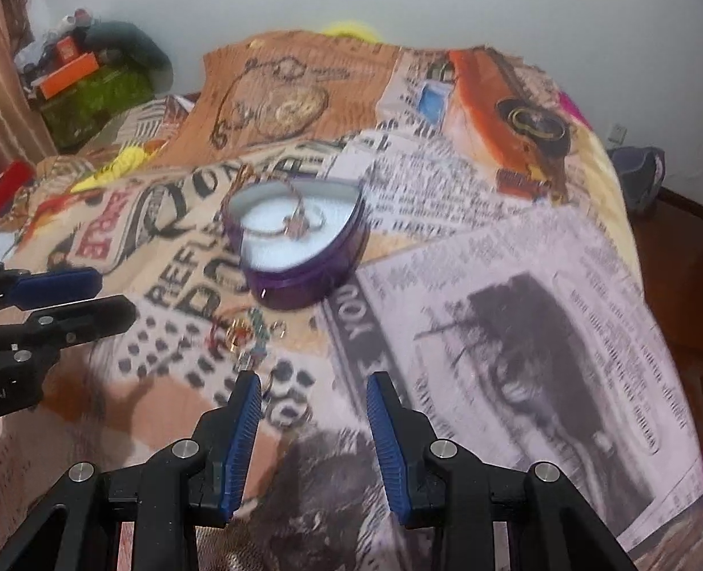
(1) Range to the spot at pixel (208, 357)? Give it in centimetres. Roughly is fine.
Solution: 18 cm
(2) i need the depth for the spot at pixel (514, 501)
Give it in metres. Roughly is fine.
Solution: 0.06 m
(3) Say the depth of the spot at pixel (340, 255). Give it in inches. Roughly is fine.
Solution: 8 in
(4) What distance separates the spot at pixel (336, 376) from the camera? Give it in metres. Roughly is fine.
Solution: 0.18 m
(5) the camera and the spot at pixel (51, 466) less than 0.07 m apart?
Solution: no
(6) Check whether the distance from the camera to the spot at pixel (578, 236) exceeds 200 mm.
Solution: yes
